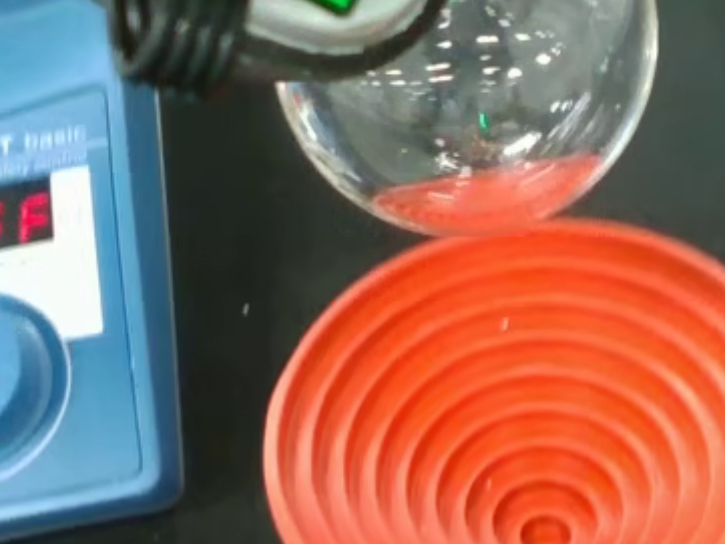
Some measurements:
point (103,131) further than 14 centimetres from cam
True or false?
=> True
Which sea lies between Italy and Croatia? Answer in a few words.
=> The Adriatic Sea
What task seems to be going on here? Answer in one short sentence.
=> A round glass flask seems to be being placed on or lifted off a ribbed stand.
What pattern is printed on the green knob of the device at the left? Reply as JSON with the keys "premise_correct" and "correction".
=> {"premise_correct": false, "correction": "The knob is blue, not green, and no printed pattern can be seen on it."}
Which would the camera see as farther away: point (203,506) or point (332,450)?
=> Point (203,506)
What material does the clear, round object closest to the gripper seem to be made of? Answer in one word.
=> Glass
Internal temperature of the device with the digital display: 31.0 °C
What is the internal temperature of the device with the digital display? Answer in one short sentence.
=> Its internal temperature is 31.0 °C.
